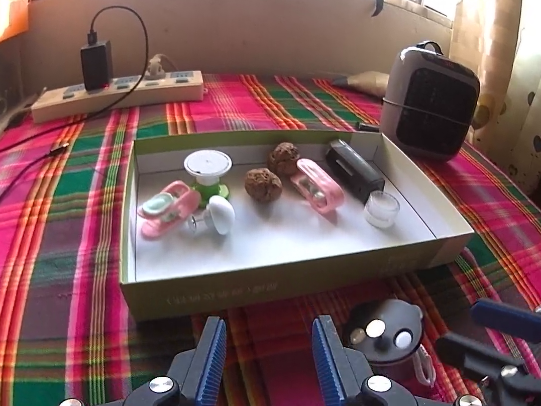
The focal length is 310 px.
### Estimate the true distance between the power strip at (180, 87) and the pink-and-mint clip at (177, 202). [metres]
0.248

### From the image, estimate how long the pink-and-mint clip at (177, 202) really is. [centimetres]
4.6

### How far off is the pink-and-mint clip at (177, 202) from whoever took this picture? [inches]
7.8

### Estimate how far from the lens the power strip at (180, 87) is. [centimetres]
35.9

